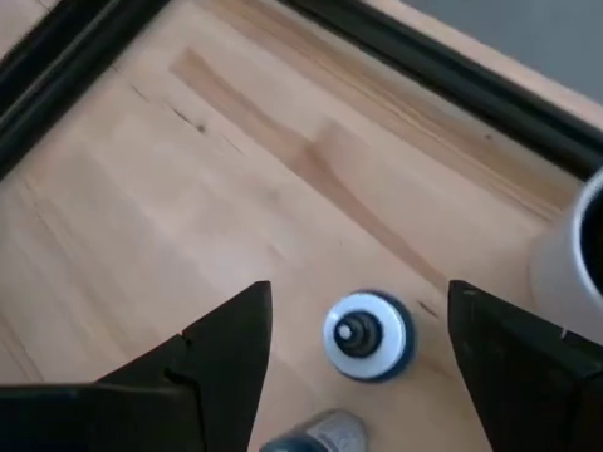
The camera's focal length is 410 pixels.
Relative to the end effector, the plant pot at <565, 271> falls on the right.
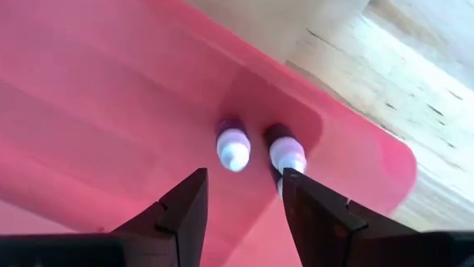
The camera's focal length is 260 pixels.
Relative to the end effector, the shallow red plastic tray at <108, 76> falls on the left.
